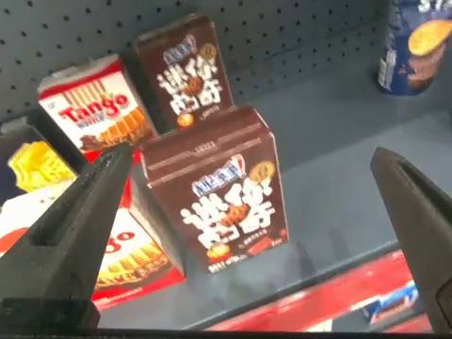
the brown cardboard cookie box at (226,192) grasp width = 9.3 centimetres.
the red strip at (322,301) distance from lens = 29.6 centimetres.
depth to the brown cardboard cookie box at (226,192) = 23.5 centimetres.
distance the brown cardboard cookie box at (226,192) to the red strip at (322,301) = 15.5 centimetres.
